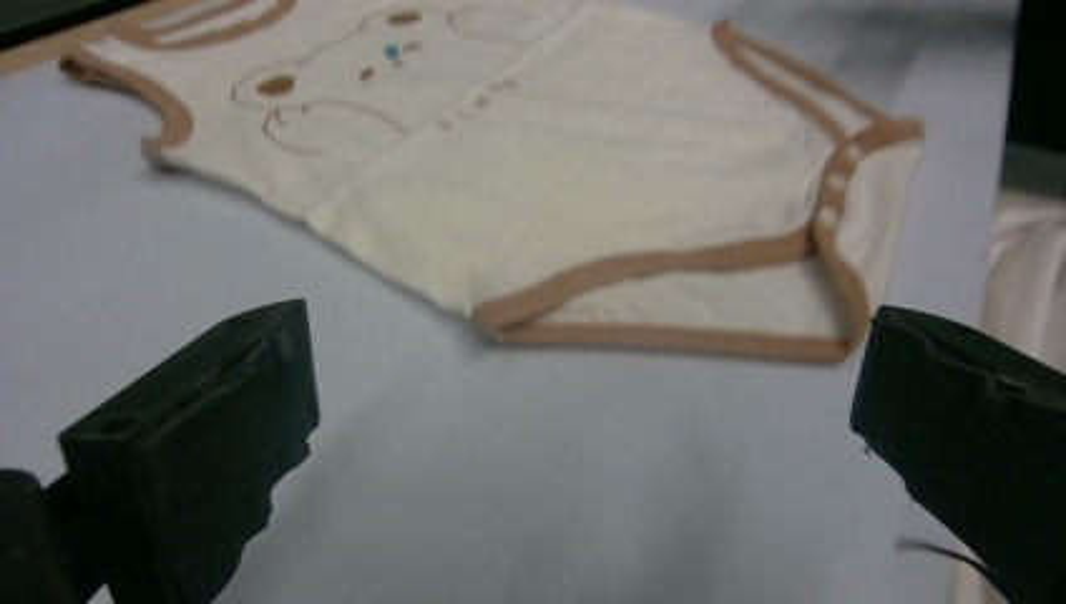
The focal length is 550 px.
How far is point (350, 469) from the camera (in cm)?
15.6
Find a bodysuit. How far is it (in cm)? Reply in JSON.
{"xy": [566, 177], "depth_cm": 24.6}
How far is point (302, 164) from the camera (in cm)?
25.4
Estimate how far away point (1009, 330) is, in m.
0.223
